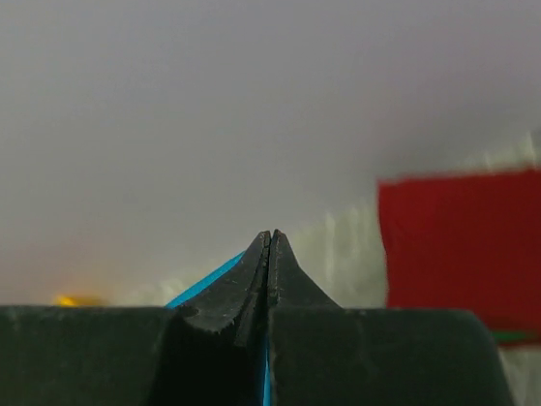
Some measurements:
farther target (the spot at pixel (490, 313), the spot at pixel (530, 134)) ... The spot at pixel (530, 134).
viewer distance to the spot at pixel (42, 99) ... 40.7 centimeters.
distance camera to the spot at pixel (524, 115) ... 51.6 centimeters.
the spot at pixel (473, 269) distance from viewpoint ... 40.6 centimeters.
